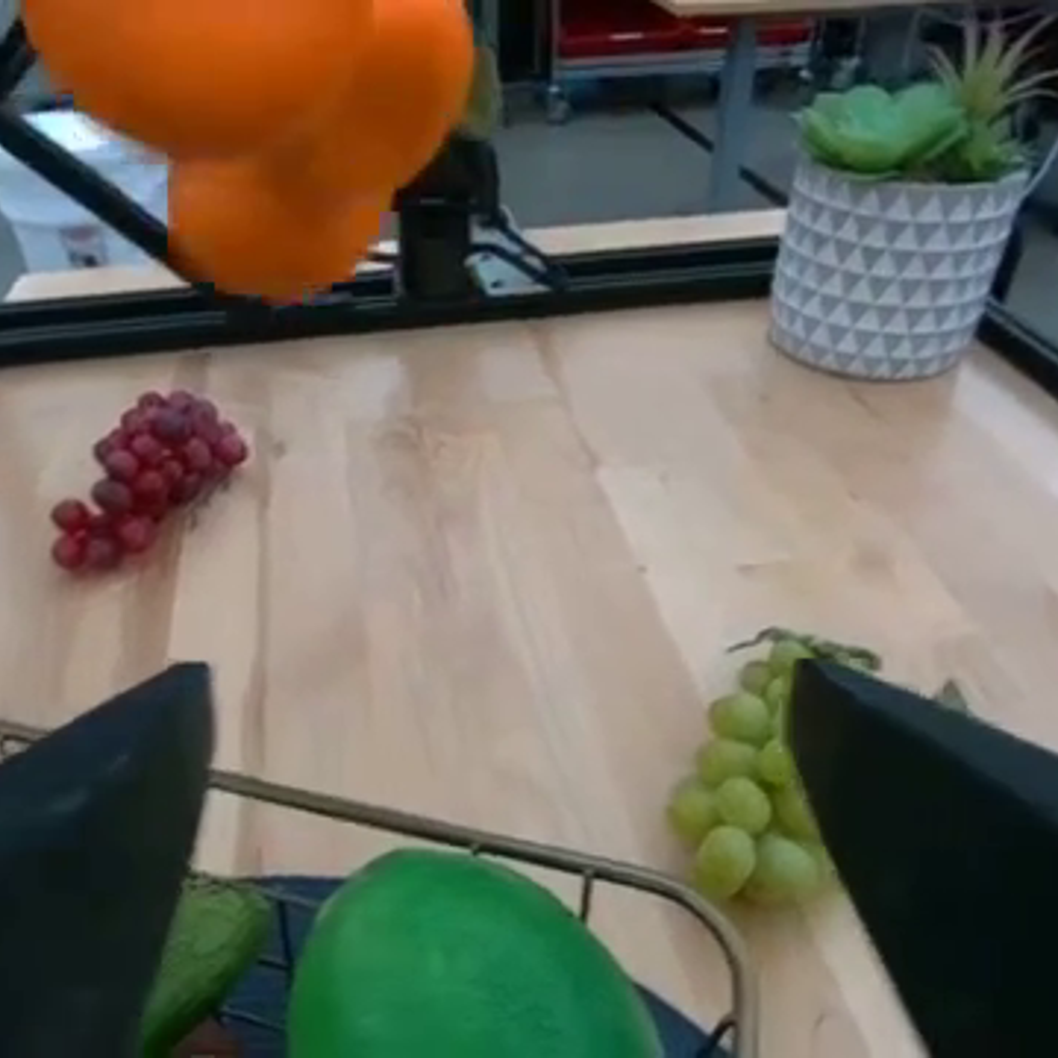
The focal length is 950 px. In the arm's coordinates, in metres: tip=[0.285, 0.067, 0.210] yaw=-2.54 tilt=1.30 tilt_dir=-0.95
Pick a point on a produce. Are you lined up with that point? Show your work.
Produce: at (456, 968)
Going straight down, the gripper lands: below the picture
Offset right in the picture ≈ -0.009 m
Offset up in the picture ≈ 0.016 m
Picture right, in the arm's axes = (cos(yaw), sin(yaw)) = (cos(-2.54), sin(-2.54)) = (-0.824, -0.566)
Picture up, in the arm's axes = (-sin(yaw), cos(yaw)) = (0.566, -0.824)
Move = offset right × picture right + offset up × picture up = -0.009 × (-0.824, -0.566) + 0.016 × (0.566, -0.824) = (0.016, -0.008) m
New position = tip + move = (0.285, 0.067) + (0.016, -0.008) = (0.301, 0.059) m
Length of the move = √(0.016² + (-0.008)²) = 0.018 m
Lined up (within 0.02 m)? 0.018 < 0.02, so yes
